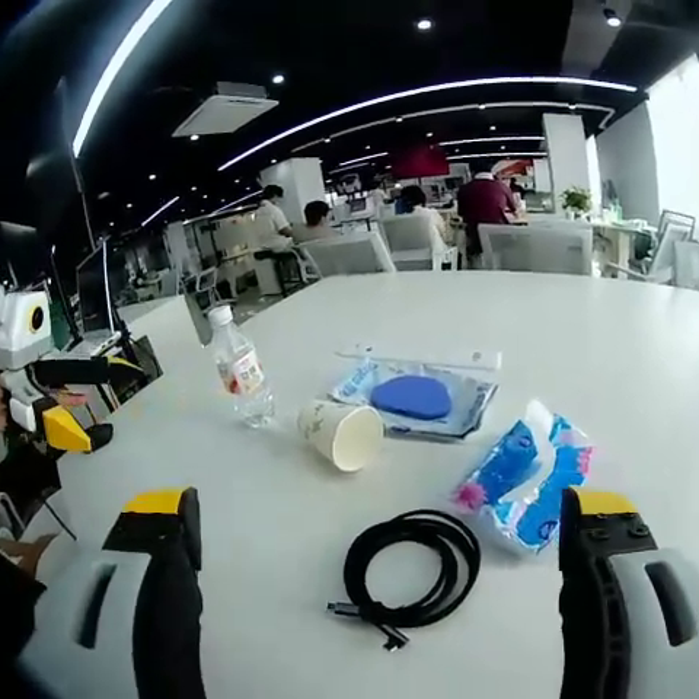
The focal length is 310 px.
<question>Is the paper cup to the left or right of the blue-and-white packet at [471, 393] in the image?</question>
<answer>left</answer>
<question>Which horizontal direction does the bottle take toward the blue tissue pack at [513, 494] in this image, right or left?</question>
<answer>right</answer>
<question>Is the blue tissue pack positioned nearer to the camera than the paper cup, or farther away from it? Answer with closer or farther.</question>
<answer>closer</answer>
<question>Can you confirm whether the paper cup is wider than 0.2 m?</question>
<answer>no</answer>
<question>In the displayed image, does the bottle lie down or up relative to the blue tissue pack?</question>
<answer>up</answer>
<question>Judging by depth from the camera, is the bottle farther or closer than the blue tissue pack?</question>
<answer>farther</answer>
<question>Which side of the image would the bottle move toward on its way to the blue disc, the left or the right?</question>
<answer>right</answer>
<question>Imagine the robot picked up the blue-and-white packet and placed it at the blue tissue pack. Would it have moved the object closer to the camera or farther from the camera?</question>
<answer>closer</answer>
